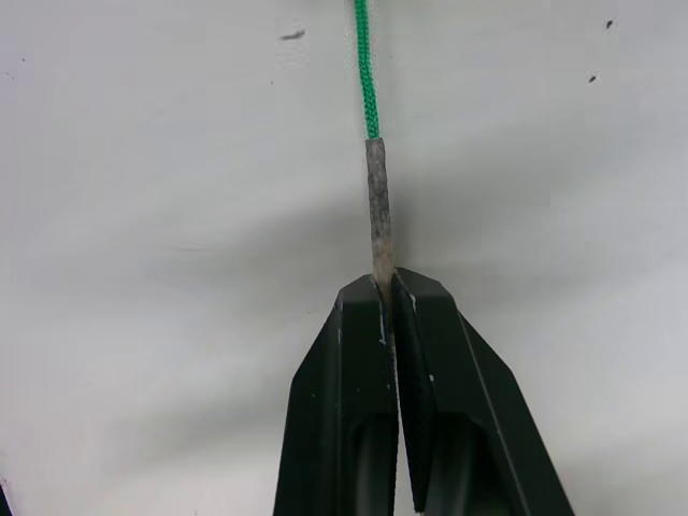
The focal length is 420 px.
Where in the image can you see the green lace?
[366,65]

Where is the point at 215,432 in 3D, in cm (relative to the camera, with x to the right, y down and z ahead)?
(-3.1, 4.4, 10.2)

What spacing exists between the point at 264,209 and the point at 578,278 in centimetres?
8.1

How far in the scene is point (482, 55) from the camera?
0.11 meters

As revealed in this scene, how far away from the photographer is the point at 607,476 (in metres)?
0.10

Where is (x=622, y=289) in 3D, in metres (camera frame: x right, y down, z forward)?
(0.071, 0.009, 0.107)

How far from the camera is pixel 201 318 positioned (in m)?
0.10

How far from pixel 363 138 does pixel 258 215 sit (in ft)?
0.10

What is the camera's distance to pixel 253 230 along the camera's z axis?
0.338ft

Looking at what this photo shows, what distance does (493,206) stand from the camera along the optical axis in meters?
0.10

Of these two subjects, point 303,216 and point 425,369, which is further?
point 303,216

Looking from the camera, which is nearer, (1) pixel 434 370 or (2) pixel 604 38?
(1) pixel 434 370

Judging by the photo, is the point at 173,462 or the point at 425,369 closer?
the point at 425,369

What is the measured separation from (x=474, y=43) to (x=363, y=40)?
0.03 metres

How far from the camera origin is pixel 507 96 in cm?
10.6

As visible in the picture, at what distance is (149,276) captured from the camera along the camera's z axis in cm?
10.3

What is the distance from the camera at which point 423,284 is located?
0.09 metres
